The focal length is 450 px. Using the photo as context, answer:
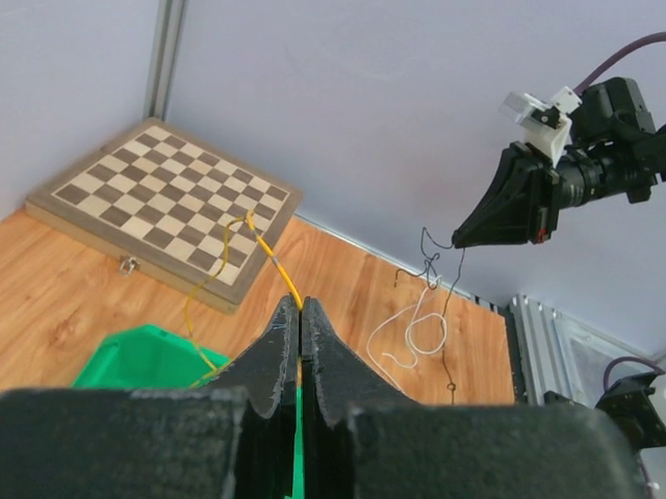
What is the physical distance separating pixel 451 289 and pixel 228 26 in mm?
575

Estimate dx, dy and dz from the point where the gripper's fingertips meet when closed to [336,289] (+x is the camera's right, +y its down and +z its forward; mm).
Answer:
(15, 40, 510)

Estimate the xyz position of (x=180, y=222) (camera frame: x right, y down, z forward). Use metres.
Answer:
(-0.205, -0.036, 0.592)

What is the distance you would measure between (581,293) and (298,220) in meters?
0.521

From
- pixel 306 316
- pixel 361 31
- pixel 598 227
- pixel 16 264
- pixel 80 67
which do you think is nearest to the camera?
pixel 306 316

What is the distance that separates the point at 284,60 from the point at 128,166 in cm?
28.2

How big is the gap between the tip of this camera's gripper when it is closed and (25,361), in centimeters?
39.7

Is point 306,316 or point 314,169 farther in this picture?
point 314,169

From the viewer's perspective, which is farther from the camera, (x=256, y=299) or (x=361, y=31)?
(x=361, y=31)

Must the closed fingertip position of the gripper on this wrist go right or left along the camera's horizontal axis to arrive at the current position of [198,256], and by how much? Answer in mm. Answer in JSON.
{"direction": "left", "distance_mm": 161}

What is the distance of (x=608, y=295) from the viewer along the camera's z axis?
32.12 inches

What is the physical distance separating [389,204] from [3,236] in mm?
566

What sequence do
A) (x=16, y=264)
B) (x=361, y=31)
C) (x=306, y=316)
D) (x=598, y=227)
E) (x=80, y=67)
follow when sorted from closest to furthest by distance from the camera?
(x=306, y=316) < (x=16, y=264) < (x=80, y=67) < (x=361, y=31) < (x=598, y=227)

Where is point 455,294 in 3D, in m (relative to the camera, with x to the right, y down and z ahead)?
(0.203, 0.076, 0.768)

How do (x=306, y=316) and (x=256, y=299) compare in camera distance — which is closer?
(x=306, y=316)

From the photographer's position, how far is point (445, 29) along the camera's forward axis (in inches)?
24.45

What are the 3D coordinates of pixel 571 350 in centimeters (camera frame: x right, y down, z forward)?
(40.4, 17.3, 78.4)

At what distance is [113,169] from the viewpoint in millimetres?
608

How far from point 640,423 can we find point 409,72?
0.527m

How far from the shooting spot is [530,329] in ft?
2.573

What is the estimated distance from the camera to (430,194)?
0.765 meters

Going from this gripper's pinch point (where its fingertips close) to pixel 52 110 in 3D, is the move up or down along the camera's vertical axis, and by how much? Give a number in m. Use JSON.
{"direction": "up", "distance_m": 0.183}

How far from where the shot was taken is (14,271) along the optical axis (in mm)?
468

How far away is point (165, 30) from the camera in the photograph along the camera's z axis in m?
0.666

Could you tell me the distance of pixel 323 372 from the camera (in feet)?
0.277

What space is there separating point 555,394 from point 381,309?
0.288 meters

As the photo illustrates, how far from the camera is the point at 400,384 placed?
1.910ft
